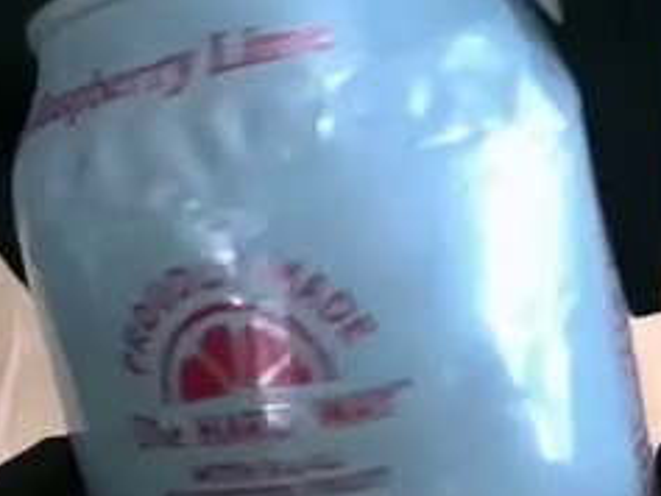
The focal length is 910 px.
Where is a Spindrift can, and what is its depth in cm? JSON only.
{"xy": [324, 282], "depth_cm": 7.7}
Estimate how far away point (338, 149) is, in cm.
7.5
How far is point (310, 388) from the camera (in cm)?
7.8
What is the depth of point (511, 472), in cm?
8.0
